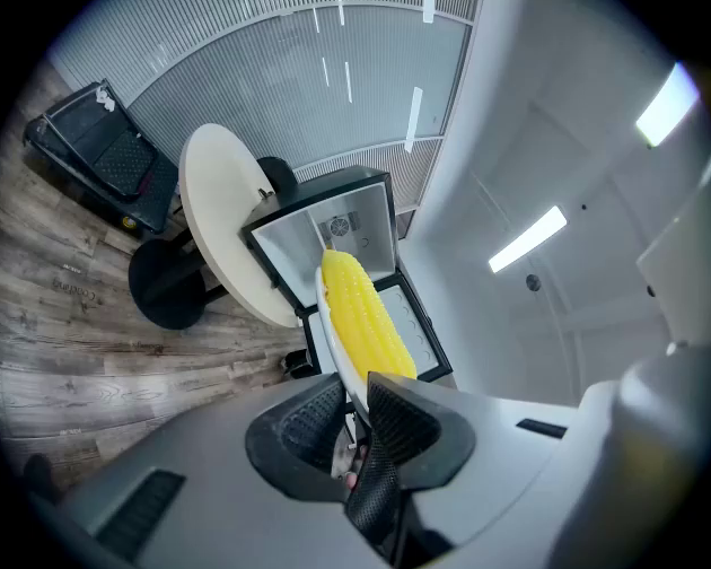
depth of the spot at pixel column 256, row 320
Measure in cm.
Approx. 147.0 centimetres

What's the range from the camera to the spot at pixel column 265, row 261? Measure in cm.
Approx. 51.1 centimetres

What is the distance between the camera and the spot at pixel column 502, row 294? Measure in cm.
Approx. 247.2 centimetres

